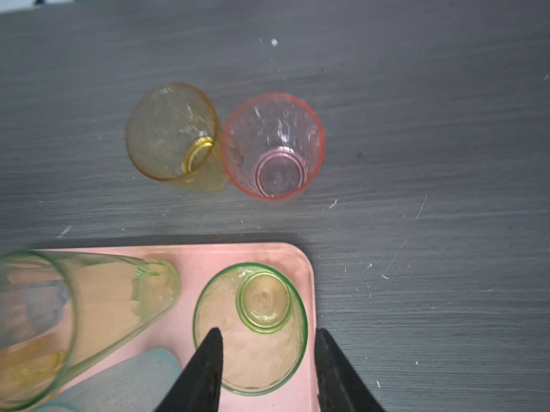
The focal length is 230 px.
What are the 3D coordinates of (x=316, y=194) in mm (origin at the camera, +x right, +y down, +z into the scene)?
(47, -12, 266)

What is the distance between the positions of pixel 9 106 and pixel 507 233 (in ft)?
2.159

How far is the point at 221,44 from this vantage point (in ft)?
1.015

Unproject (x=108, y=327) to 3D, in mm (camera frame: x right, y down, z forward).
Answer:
(-111, 76, 151)

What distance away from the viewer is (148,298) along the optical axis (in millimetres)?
199

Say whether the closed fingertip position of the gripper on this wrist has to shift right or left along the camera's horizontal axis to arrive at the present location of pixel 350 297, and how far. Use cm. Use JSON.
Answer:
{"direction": "right", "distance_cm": 8.3}

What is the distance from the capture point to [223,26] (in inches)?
12.31

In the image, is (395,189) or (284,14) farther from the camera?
(284,14)

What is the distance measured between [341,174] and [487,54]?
21.0cm

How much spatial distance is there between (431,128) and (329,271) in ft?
0.620

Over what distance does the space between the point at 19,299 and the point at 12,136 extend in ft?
1.043

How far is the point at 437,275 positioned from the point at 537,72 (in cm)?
23.9

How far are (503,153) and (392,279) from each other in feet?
0.570

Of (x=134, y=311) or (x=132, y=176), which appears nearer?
(x=134, y=311)

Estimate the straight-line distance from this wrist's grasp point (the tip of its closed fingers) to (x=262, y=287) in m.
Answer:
0.163

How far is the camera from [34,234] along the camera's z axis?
0.298m

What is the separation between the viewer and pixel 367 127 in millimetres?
272

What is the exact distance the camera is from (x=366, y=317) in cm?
24.1

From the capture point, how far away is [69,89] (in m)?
0.326

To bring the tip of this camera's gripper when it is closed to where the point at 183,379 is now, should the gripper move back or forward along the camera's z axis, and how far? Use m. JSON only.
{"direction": "back", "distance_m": 0.028}

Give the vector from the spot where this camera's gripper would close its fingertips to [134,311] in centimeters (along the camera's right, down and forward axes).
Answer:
(-10.8, 2.7, 8.5)

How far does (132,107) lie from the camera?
1.019ft

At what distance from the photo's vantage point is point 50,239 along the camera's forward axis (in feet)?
0.966

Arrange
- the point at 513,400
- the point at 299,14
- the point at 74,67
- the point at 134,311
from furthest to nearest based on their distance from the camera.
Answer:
the point at 74,67 → the point at 299,14 → the point at 513,400 → the point at 134,311

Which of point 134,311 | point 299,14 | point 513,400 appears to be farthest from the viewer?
point 299,14

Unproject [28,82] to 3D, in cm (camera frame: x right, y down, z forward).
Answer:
(-36.7, -17.3, 33.6)
